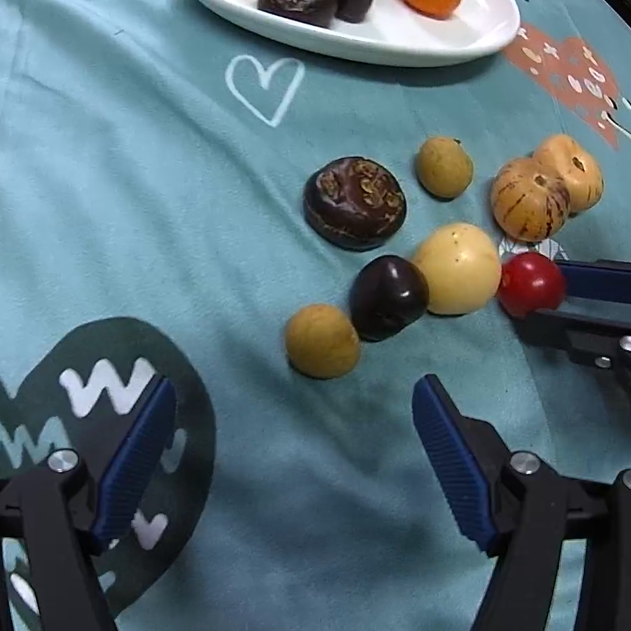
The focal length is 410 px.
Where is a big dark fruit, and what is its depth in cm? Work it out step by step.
Position in the image: (387, 295)
Edges: (364, 266), (406, 326)
Apparent span = √((406 - 364)² + (326 - 266)²) = 73 px
Physical span ≈ 2.6 cm
Distance = focal length · physical span / apparent span = 410 · 2.6 / 73 = 14.6 cm
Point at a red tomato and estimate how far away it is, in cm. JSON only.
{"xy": [533, 283], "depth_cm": 15.2}
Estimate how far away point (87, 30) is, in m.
0.203
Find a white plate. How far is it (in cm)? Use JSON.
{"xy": [395, 34], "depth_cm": 22.7}
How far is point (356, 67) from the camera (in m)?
0.208
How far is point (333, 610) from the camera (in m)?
0.112
